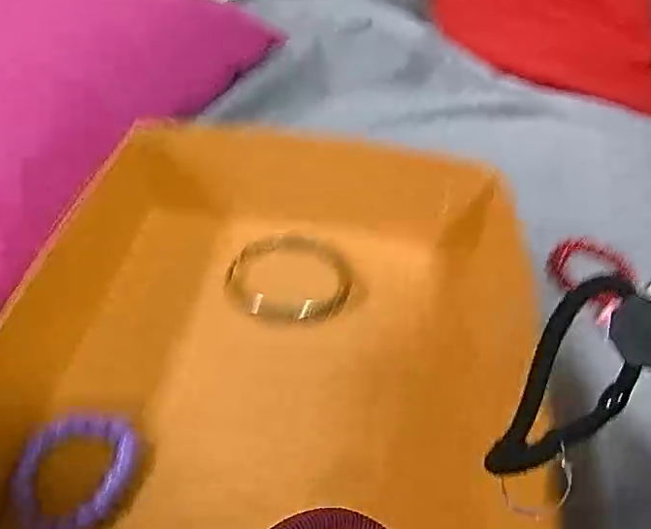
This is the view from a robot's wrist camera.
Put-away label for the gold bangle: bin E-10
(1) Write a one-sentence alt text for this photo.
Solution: An open orange box holding bracelets sits on grey fabric, with pink and red items nearby.
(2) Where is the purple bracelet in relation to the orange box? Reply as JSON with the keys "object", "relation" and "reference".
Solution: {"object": "purple bracelet", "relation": "in", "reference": "orange box"}
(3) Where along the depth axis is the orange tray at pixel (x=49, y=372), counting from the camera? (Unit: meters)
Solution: 0.241 m.
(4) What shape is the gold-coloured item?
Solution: A round ring
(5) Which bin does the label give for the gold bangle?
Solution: Bin E-10
